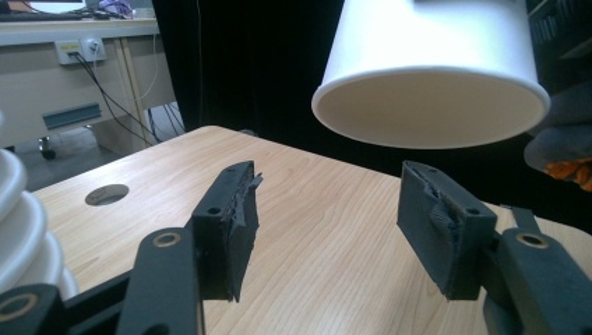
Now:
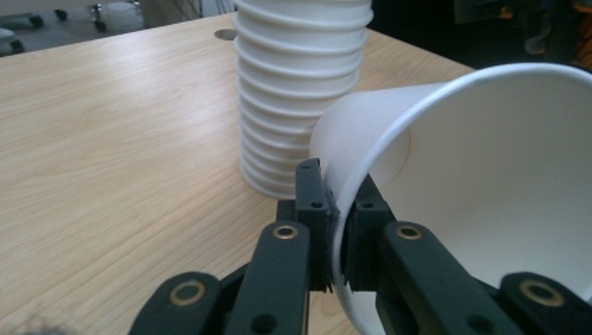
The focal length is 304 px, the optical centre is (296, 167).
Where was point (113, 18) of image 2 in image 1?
[65, 143]
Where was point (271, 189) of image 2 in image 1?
out of view
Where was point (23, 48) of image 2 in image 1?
out of view
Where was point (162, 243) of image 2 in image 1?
out of view
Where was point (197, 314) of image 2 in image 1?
on the gripper
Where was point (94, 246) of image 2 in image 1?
out of view
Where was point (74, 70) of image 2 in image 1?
out of view
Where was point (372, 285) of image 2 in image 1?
on the gripper
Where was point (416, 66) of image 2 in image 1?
[351, 195]
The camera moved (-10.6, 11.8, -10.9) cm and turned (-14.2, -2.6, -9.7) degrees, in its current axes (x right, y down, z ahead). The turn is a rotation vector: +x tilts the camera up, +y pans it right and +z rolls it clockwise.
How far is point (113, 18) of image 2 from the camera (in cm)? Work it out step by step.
Match in image 1: (65, 143)
Lens distortion: small
Without the rotation = (65, 143) rotated by (14.2, 2.6, 9.7) degrees = (85, 27)
Shift in x = 85 − 113 = -28 px
Pixels from centre = 85 − 296 = -211 px
Depth = (focal length × move right − pixels from centre × move ahead) / shift = (304 × (-10.6) − (-211) × (-10.9)) / (-28) = (-3222.4 − 2299.9) / (-28) = -5522.3 / (-28) = 197.2 cm
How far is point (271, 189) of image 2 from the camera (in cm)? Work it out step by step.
Match in image 1: out of view, so can't triangulate
Estimated depth ≈ 25.1 cm
